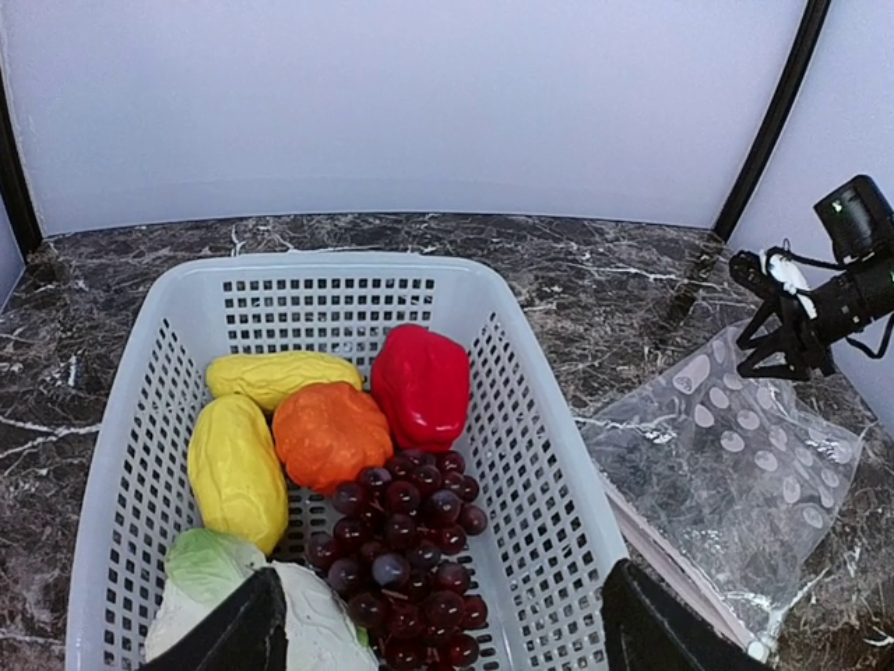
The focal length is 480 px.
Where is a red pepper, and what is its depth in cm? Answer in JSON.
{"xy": [421, 369], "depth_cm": 33.3}
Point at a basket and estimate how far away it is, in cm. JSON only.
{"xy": [551, 545], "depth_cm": 25.9}
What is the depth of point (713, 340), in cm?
52.5
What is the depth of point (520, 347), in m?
0.315
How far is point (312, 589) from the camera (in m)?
0.220
